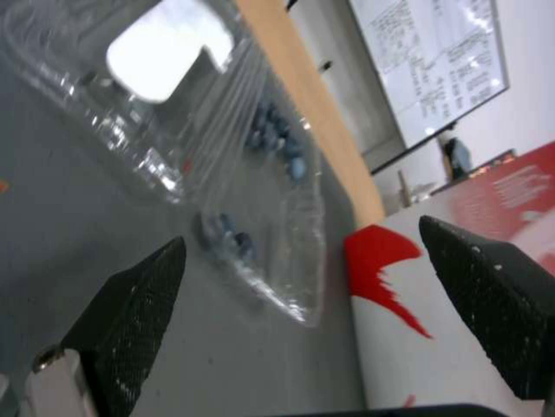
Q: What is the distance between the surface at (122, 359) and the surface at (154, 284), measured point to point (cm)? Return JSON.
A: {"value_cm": 2.3}
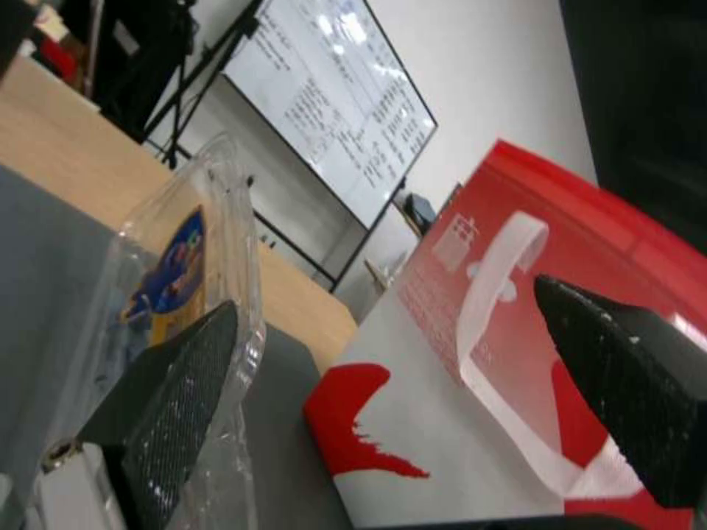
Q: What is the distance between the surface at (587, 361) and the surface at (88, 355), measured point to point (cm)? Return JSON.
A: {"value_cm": 26.3}
